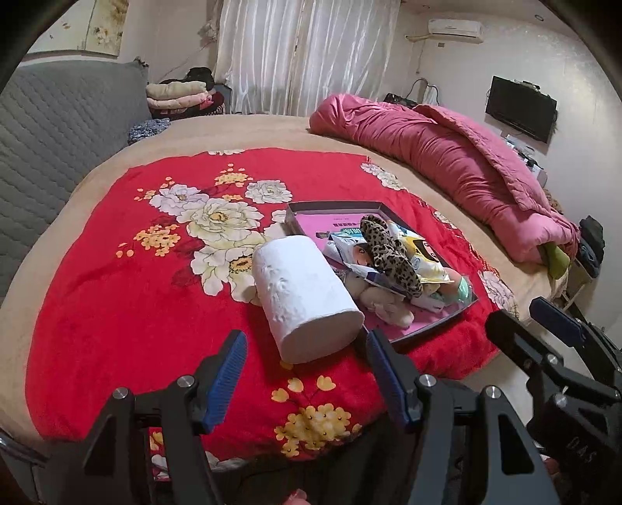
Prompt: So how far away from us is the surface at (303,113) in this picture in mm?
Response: 2488

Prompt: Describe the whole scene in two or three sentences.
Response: A bedroom is seen from a gripper camera, with a large bed covered by a beige sheet and a red floral cloth. On the cloth are a white paper roll and a dark-edged tray holding packets and other small items, while a pink quilt and a stack of folded fabrics lie farther back. Pale curtains, a wall-mounted screen and an air conditioner are in the background, and black gripper parts with blue pads show along the bottom and right.

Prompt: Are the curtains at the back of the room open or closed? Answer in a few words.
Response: They are closed.

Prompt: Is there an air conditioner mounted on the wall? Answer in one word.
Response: Yes

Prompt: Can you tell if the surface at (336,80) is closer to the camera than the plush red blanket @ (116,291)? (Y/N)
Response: N

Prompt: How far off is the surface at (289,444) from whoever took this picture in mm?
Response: 204

